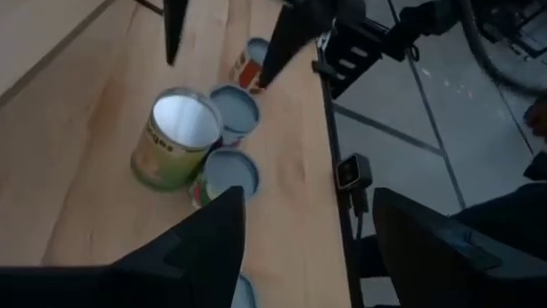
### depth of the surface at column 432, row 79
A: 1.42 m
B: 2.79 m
B

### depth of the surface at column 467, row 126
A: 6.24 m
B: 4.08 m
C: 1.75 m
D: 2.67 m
D

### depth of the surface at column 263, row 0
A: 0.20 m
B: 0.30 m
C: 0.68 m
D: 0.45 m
C

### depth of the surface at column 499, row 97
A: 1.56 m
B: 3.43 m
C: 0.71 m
B

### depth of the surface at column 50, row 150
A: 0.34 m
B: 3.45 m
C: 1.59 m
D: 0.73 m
A

